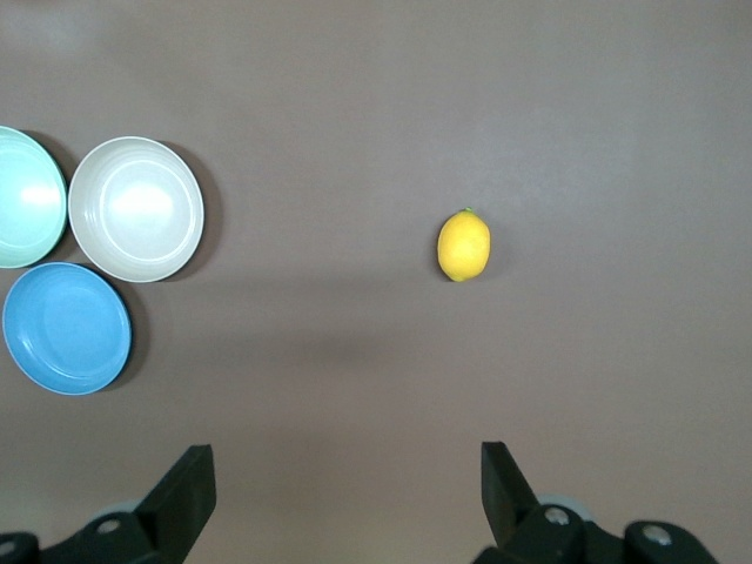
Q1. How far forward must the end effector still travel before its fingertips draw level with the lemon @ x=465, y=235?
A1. 393 mm

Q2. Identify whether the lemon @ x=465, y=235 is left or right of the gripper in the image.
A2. right

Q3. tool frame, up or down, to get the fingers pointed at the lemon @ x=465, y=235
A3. up

